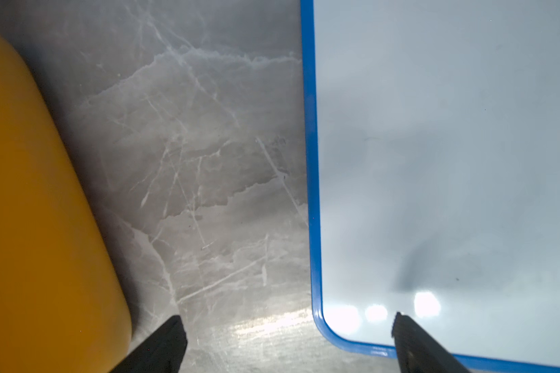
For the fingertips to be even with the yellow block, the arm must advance 1.0 centimeters.
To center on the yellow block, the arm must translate left.
